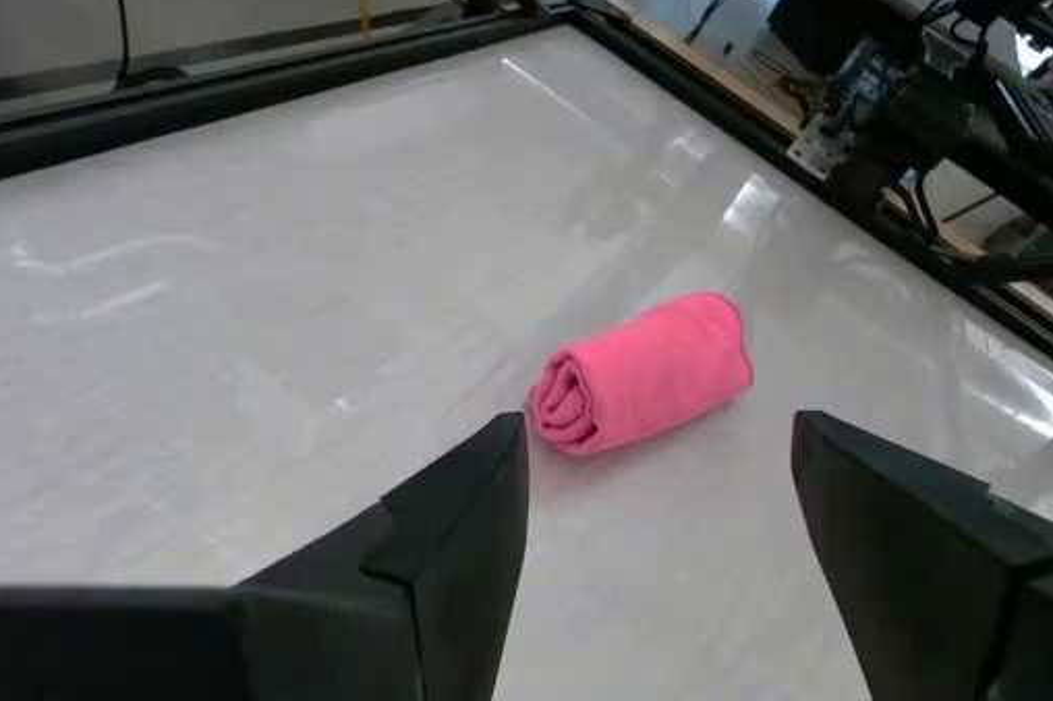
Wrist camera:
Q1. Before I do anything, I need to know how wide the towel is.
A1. approximately 5.8 cm

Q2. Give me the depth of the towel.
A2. approximately 33.3 cm

